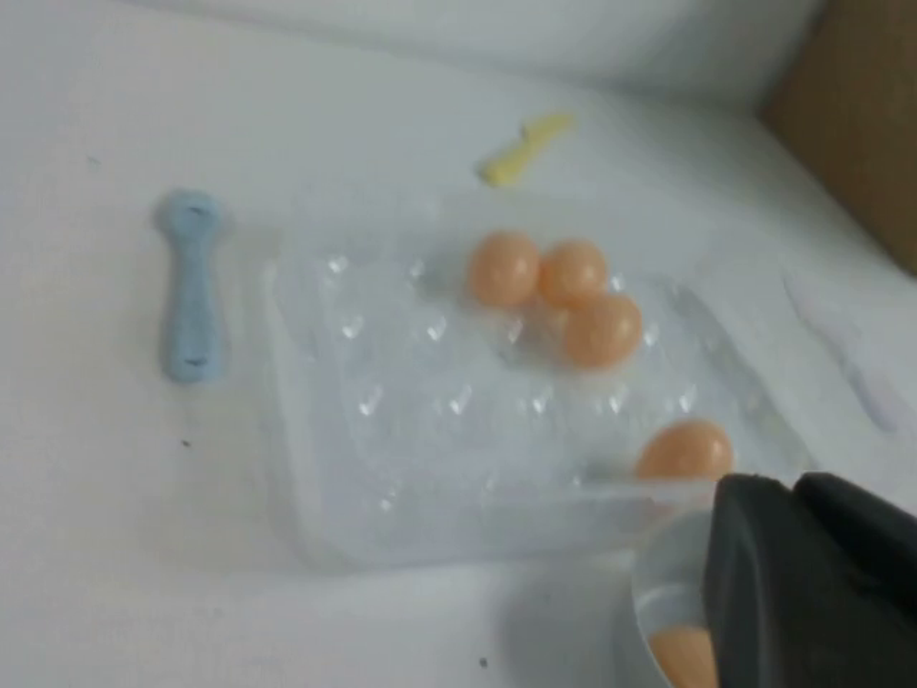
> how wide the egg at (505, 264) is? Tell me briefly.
The egg at (505, 264) is approximately 4.1 cm in width.
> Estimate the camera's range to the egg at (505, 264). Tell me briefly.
In camera coordinates, the egg at (505, 264) has a depth of 50.6 cm.
